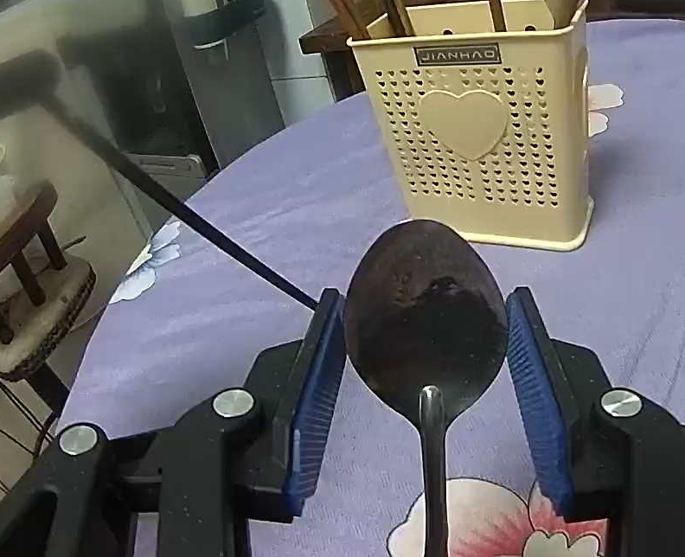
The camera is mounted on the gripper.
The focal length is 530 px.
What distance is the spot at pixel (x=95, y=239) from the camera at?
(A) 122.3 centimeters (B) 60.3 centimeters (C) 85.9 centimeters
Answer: A
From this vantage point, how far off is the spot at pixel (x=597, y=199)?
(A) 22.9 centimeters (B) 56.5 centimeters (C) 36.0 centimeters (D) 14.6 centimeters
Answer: C
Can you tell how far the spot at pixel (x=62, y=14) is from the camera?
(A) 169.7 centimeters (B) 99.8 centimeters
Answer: B
